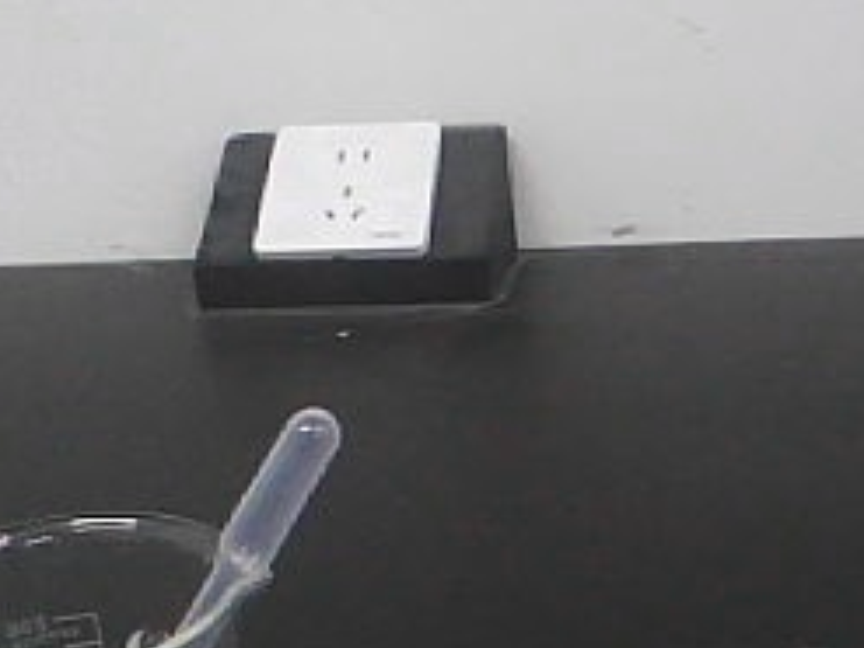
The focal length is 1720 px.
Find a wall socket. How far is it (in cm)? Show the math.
Location: (358, 204)
Endpoints: (264, 190), (435, 190)
Apparent span = 435 - 264 = 171 px
True span ≈ 8.5 cm
Depth = focal length × true span / apparent span = 1720 × 8.5 / 171 = 85.5 cm
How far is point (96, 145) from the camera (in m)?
0.901
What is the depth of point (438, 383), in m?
0.729
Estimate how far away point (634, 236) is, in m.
0.896
